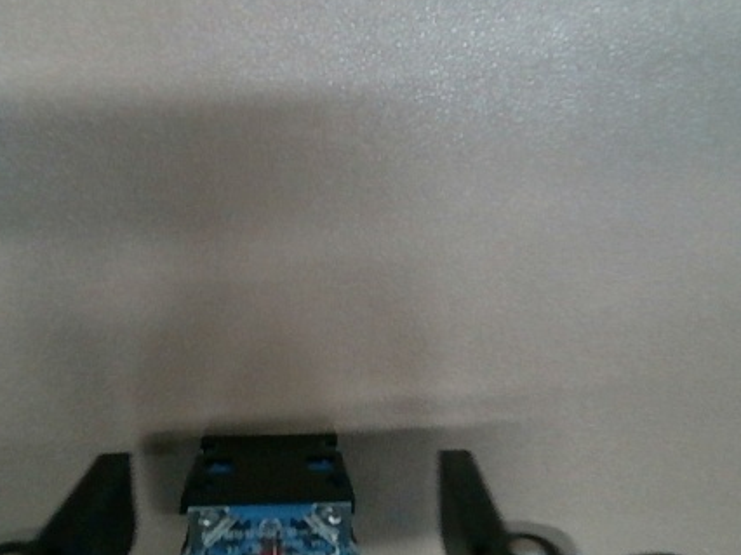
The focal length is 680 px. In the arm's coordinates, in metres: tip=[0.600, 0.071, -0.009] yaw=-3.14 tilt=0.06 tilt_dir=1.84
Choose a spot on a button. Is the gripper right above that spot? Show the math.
Button: at (268, 541)
Going straight down, the gripper lands at: (285, 475)
Error right in the image ≈ -0.002 m
Error up in the image ≈ 0.004 m
Image right, in the arm's axes = (cos(yaw), sin(yaw)) = (cos(-3.14), sin(-3.14)) = (-1.000, -0.002)
Image up, in the arm's axes = (-sin(yaw), cos(yaw)) = (0.002, -1.000)
Move = error right × image right + error up × image up = -0.002 × (-1.000, -0.002) + 0.004 × (0.002, -1.000) = (0.002, -0.004) m
Goal = tip + move = (0.600, 0.071) + (0.002, -0.004) = (0.602, 0.067) m
Length of the move = √(0.002² + (-0.004)²) = 0.004 m
Lined up (within 0.02 m)? 0.004 < 0.02, so yes
